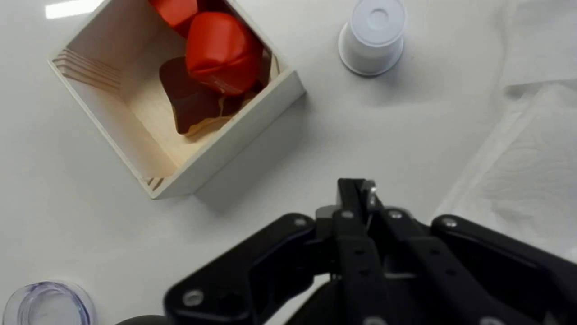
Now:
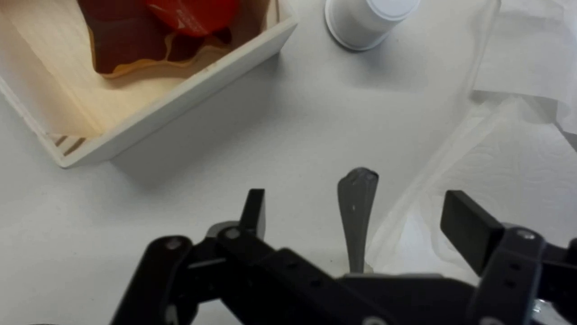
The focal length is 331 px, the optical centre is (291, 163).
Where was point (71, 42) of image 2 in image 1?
[164, 116]
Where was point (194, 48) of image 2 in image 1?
[238, 104]
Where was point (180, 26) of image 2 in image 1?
[222, 91]
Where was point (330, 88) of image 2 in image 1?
[354, 112]
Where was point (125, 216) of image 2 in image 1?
[207, 235]
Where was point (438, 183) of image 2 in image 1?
[480, 186]
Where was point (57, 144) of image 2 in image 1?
[148, 184]
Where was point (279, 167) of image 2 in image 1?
[318, 186]
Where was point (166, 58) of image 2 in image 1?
[220, 114]
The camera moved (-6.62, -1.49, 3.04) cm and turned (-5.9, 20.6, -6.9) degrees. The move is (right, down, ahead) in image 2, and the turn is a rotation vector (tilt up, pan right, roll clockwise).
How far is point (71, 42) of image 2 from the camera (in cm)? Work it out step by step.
Same point in image 1: (164, 116)
Lens distortion: small
Corrected for the turn = (164, 116) rotated by (5.9, -20.6, 6.9) degrees = (3, 36)
Shift in x = 3 - 71 = -68 px
Pixels from centre = 3 - 291 = -288 px
Depth = (focal length * move right - pixels from centre * move ahead) / shift = (331 * (-6.62) - (-288) * 3.04) / (-68) = (-2191.22 - (-875.52)) / (-68) = -1315.7 / (-68) = 19.3 cm
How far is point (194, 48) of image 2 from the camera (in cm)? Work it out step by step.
Same point in image 1: (238, 104)
Lens distortion: small
Corrected for the turn = (238, 104) rotated by (5.9, -20.6, 6.9) degrees = (111, 42)
Shift in x = 111 - 194 = -83 px
Pixels from centre = 111 - 291 = -180 px
Depth = (focal length * move right - pixels from centre * move ahead) / shift = (331 * (-6.62) - (-180) * 3.04) / (-83) = (-2191.22 - (-547.2)) / (-83) = -1644.02 / (-83) = 19.8 cm
